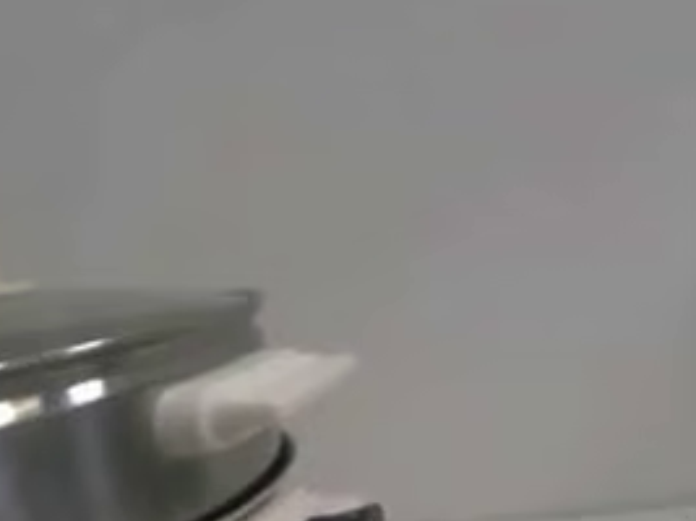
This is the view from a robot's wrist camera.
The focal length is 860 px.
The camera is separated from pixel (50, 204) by 71cm.
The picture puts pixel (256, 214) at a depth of 66cm.
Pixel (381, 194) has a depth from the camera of 63cm.
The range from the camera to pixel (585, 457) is 61cm.
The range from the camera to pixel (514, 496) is 62cm.
